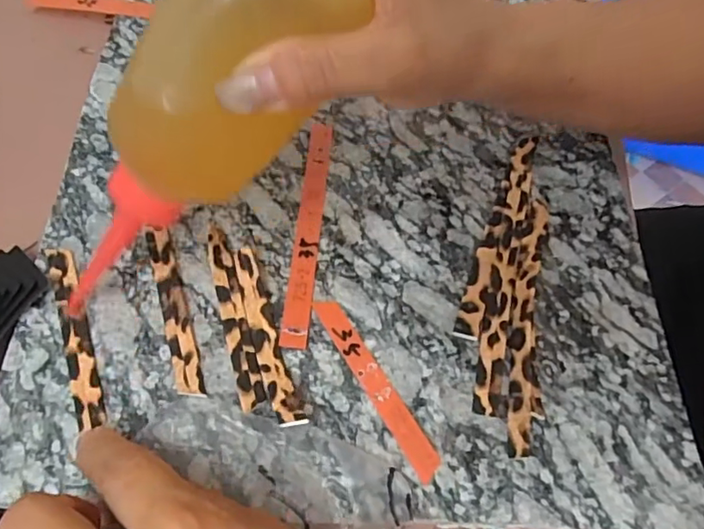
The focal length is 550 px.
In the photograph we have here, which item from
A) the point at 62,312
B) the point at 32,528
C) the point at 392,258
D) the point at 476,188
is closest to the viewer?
the point at 32,528

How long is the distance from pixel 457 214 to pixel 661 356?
0.115 metres

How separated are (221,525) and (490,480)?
0.123 meters

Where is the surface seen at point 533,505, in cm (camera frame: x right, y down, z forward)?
(7.2, 9.6, 23.4)

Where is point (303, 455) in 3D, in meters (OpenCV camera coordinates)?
(-0.020, 0.077, 0.227)

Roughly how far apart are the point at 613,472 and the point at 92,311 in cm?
23.3

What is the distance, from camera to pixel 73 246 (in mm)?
253

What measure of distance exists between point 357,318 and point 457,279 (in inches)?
2.18

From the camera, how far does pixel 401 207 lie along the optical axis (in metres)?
0.293

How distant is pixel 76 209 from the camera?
262 millimetres

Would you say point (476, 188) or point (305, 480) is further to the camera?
point (476, 188)

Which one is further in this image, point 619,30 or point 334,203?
point 334,203

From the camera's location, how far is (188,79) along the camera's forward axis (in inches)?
6.80

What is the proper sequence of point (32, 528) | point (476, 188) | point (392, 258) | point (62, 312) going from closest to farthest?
point (32, 528)
point (62, 312)
point (392, 258)
point (476, 188)

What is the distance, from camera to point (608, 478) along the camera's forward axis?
24.4 cm

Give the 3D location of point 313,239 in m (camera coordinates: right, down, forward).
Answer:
(-0.020, -0.013, 0.275)

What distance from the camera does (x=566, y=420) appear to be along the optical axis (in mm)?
253

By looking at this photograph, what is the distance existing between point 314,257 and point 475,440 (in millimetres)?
108

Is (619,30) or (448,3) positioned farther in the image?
(619,30)

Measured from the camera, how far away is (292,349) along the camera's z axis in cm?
24.6

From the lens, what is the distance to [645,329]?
0.280m

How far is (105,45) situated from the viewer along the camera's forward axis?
0.316 metres

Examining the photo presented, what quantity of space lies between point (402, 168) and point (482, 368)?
114mm
